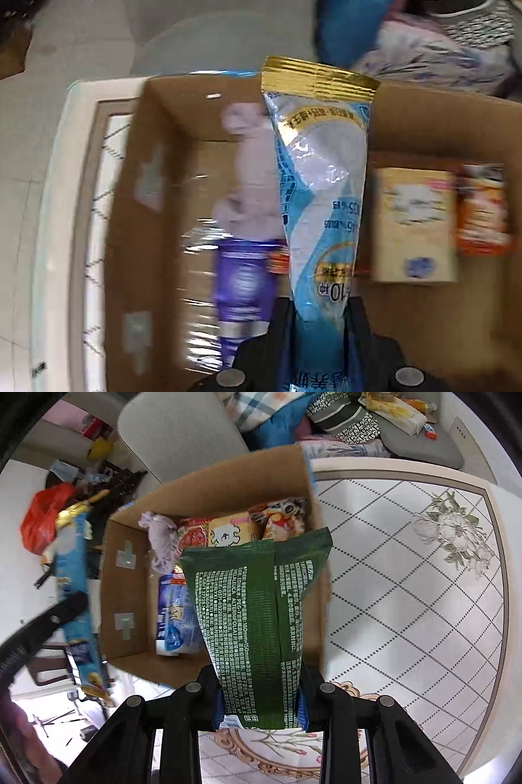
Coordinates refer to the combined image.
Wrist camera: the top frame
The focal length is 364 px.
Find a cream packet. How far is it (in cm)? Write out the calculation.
Position in the image: (413, 217)
Edges: (413, 284), (416, 169)
Apparent size = √((416 - 413)² + (284 - 169)²) = 115 px
Real size ≈ 8.9 cm
Distance from the camera = focal length × real size / apparent size = 364 × 8.9 / 115 = 28.2 cm
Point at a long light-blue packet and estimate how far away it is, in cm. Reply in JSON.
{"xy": [322, 195], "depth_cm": 10.8}
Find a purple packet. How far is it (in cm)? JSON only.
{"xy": [241, 290], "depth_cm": 28.4}
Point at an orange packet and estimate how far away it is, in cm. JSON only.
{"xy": [480, 209], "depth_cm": 27.6}
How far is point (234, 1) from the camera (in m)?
0.606
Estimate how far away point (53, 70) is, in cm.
105.8
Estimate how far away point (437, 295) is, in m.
0.303
